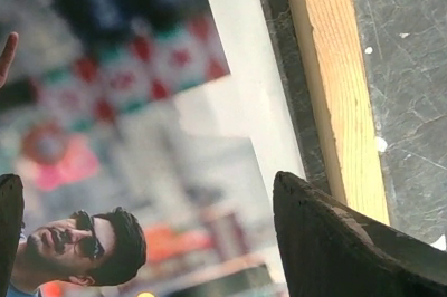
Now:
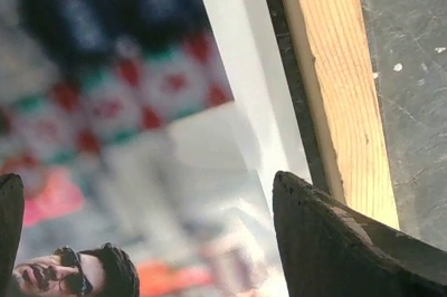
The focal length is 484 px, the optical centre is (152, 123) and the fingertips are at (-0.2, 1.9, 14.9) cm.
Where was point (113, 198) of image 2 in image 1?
[125, 163]
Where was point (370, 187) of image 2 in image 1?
[359, 145]
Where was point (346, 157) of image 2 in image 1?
[339, 118]
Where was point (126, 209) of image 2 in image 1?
[136, 174]
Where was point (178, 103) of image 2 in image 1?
[182, 76]
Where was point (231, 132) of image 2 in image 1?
[229, 103]
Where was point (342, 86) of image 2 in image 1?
[335, 53]
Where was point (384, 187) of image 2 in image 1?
[371, 145]
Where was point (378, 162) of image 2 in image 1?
[365, 122]
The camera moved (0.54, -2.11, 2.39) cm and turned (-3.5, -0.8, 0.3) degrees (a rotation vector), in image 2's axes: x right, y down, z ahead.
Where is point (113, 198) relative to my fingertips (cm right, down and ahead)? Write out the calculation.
Match in image 1: (125, 163)
Lens distortion: small
Corrected for the turn = (125, 163) rotated by (3.5, 0.8, -0.3) degrees = (132, 133)
Parallax in y = 133 − 198 = -65 px
Pixels from centre = 133 − 123 = 10 px
Depth = (focal length × move down − pixels from centre × move ahead) / parallax = (484 × (-2.11) − 10 × 2.39) / (-65) = (-1021.24 − 23.9) / (-65) = -1045.14 / (-65) = 16.1 cm
Right of the camera = (x − centre x) × depth / focal length = (113 − 152) × 16.1 / 484 = -1.3 cm
Down from the camera = (y − centre y) × depth / focal length = (198 − 123) × 16.1 / 484 = 2.5 cm
Offset = (right, down, depth) − fingertips = (-1.3, 2.5, 16.1) − (-0.2, 1.9, 14.9) = (-1.1, 0.6, 1.2) cm
If I closed now, would that point be between the fingertips? maybe
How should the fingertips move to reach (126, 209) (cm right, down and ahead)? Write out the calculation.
Match in image 1: (136, 174)
Lens distortion: small
Corrected for the turn = (136, 174) rotated by (3.5, 0.8, -0.3) degrees = (143, 144)
Parallax in y = 144 − 209 = -65 px
Pixels from centre = 144 − 123 = 21 px
Depth = (focal length × move down − pixels from centre × move ahead) / parallax = (484 × (-2.11) − 21 × 2.39) / (-65) = (-1021.24 − 50.19) / (-65) = -1071.43 / (-65) = 16.5 cm
Right of the camera = (x − centre x) × depth / focal length = (126 − 152) × 16.5 / 484 = -0.9 cm
Down from the camera = (y − centre y) × depth / focal length = (209 − 123) × 16.5 / 484 = 2.9 cm
Offset = (right, down, depth) − fingertips = (-0.9, 2.9, 16.5) − (-0.2, 1.9, 14.9) = (-0.7, 1.0, 1.6) cm
If I closed now, would that point be between the fingertips? no
